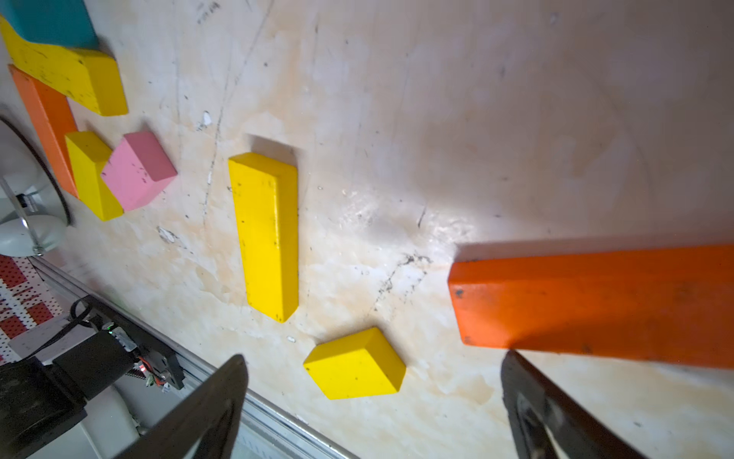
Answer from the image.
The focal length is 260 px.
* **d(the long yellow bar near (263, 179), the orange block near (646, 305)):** 13.8 cm
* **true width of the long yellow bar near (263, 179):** 3.2 cm
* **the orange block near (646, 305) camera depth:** 7.4 cm
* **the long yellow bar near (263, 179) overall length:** 8.8 cm
